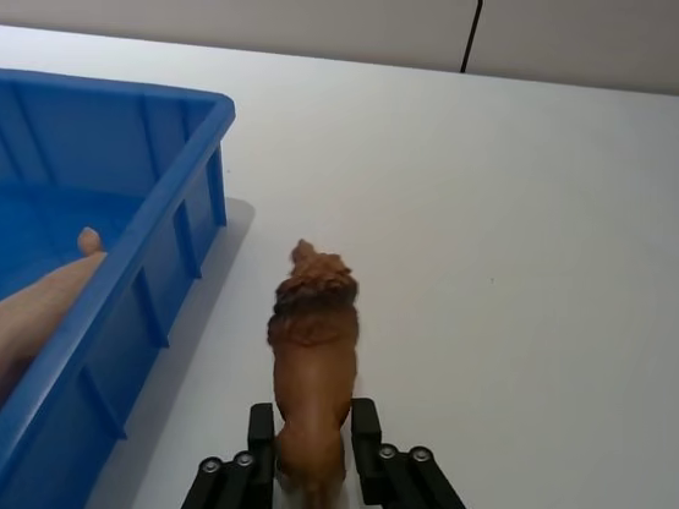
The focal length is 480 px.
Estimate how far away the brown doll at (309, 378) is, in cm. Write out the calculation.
Actual size ≈ 3.0 cm
Edge pixels: (273, 376), (354, 381)
Apparent size = √((354 - 273)² + (381 - 376)²) = 81 px
Distance from the camera = focal length × actual size / apparent size = 480 × 3.0 / 81 = 17.8 cm
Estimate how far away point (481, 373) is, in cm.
22.8
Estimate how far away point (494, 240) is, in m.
0.295
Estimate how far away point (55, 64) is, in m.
0.444
